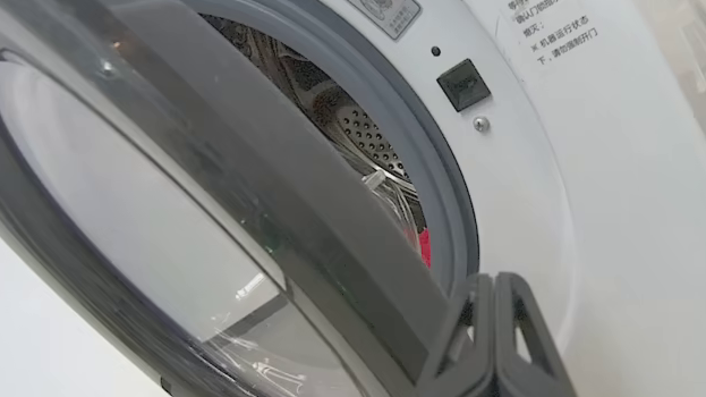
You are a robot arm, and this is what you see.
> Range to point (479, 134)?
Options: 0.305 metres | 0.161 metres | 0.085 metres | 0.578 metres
0.305 metres
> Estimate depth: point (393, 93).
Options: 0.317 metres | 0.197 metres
0.317 metres
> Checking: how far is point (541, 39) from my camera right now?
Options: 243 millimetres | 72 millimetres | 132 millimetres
243 millimetres
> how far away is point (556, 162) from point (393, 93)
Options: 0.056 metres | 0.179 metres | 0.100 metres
0.100 metres
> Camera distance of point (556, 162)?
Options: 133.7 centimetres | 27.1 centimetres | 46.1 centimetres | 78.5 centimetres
27.1 centimetres
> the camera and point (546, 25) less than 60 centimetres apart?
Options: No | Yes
Yes
